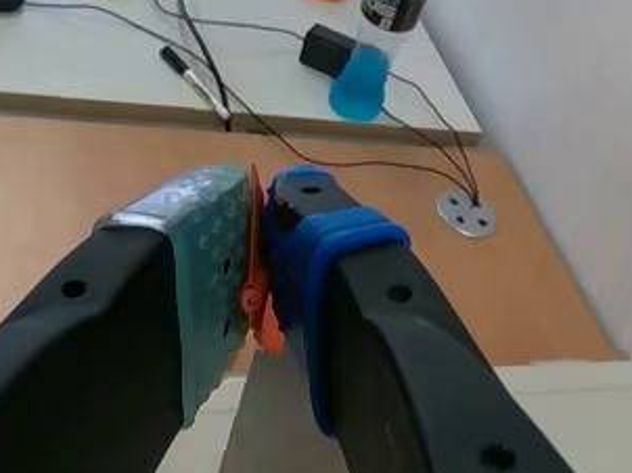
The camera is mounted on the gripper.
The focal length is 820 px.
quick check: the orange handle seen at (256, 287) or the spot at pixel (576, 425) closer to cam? The orange handle seen at (256, 287)
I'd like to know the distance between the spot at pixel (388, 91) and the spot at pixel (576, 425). 65.3 centimeters
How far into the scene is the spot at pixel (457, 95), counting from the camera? 110.2 centimeters
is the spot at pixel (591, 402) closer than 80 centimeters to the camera Yes
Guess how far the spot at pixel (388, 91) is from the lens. 106.2 centimeters
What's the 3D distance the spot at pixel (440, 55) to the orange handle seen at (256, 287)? 109.1 centimeters
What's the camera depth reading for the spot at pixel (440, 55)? 116.8 centimeters
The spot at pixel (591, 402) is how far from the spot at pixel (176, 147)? 53.8 centimeters
